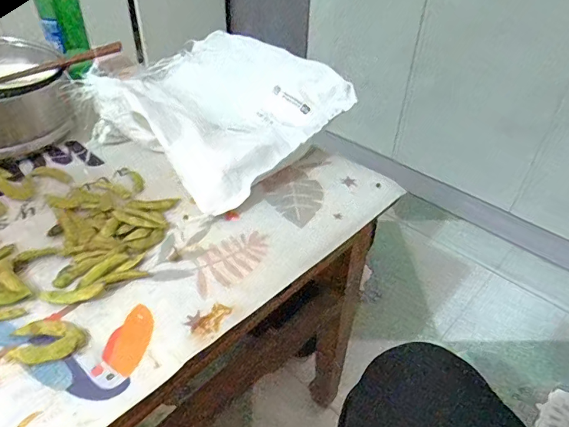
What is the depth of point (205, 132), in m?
0.558
